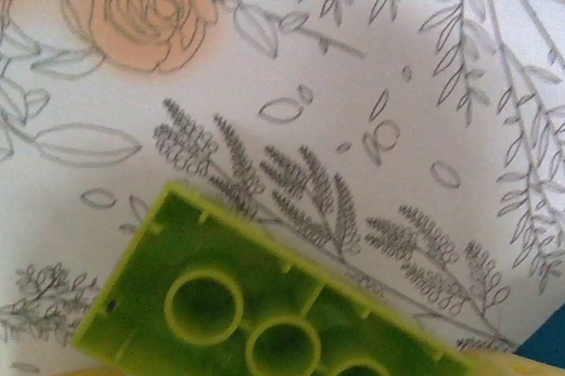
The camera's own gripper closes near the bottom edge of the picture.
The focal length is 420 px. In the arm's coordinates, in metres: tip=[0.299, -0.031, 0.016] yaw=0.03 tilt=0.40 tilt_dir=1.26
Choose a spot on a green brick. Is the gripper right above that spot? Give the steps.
Green brick: pixel (208, 311)
Where the gripper would land: (289, 374)
Error right in the picture ≈ -0.018 m
Error up in the picture ≈ 0.016 m
Picture right, in the arm's axes = (cos(yaw), sin(yaw)) = (cos(0.03), sin(0.03)) = (1.000, 0.030)
Picture up, in the arm's axes = (-sin(yaw), cos(yaw)) = (-0.030, 1.000)
Move = error right × picture right + error up × picture up = -0.018 × (1.000, 0.030) + 0.016 × (-0.030, 1.000) = (-0.018, 0.015) m
New position = tip + move = (0.299, -0.031) + (-0.018, 0.015) = (0.281, -0.016) m
Length of the move = √((-0.018)² + 0.015²) = 0.023 m
Lined up (within 0.02 m)? 0.023 ≥ 0.02, so no
